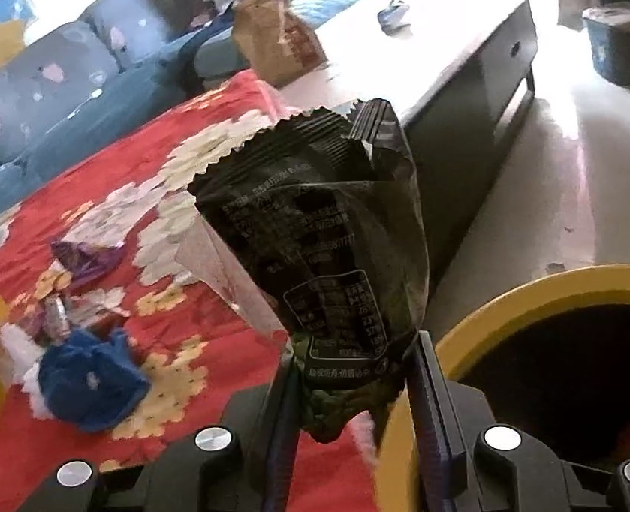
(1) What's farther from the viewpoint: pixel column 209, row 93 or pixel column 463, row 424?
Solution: pixel column 209, row 93
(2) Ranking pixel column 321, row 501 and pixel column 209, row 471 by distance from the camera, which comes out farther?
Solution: pixel column 321, row 501
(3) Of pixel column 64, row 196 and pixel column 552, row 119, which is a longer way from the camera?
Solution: pixel column 552, row 119
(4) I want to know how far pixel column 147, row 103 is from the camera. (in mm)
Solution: around 2054 millimetres
